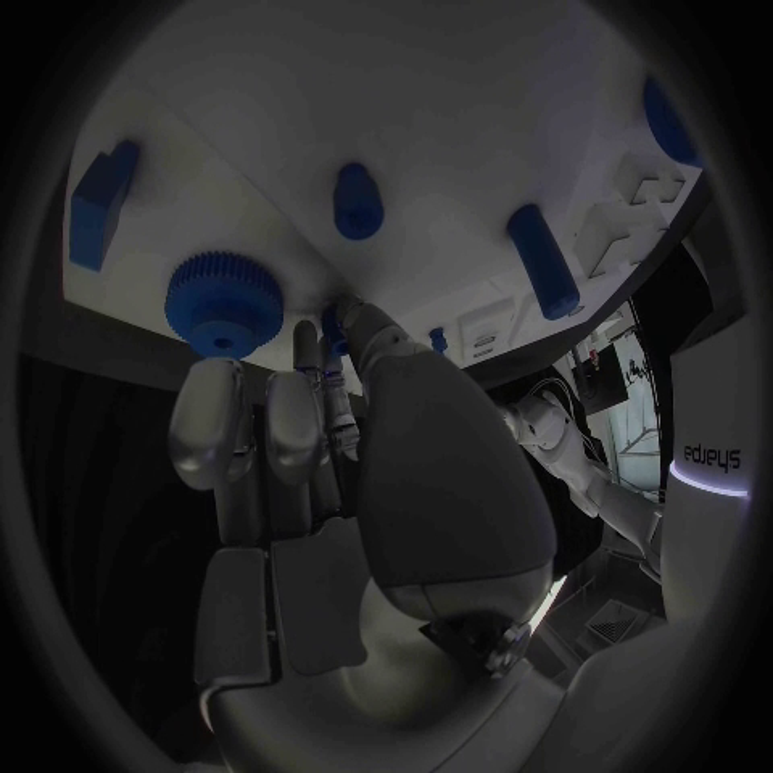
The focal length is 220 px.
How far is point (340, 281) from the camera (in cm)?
11.4
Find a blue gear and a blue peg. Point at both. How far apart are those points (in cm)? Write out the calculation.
Blue gear: at (223, 300), depth ≈ 8.1 cm
Blue peg: at (359, 200), depth ≈ 4.9 cm
Offset across the image ≈ 6.7 cm
Depth offset = 8.1 − 4.9 = 3.2 cm
Distance = √(offset across the image² + depth offset²) = √(6.7² + 3.2²) = 7.4 cm
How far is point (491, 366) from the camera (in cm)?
38.0
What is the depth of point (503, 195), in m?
0.06
